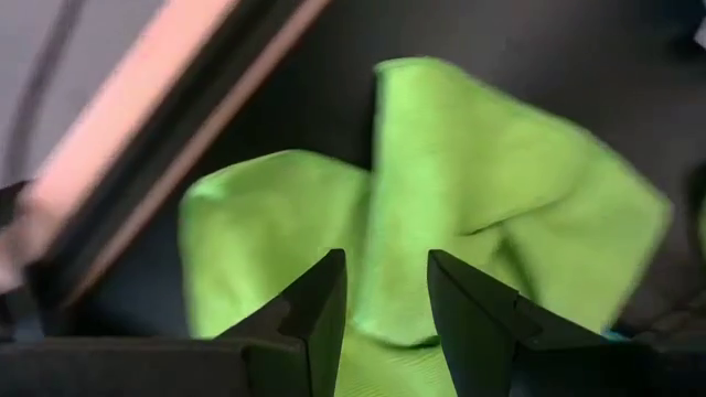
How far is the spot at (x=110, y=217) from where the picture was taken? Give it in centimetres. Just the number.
17.5
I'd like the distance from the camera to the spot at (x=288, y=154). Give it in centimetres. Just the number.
17.7
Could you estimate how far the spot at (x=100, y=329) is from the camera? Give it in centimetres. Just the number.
20.2
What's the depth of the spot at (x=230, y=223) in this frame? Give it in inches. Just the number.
7.0
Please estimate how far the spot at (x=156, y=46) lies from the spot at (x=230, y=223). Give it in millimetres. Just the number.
85
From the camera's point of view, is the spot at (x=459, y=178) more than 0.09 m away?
Yes
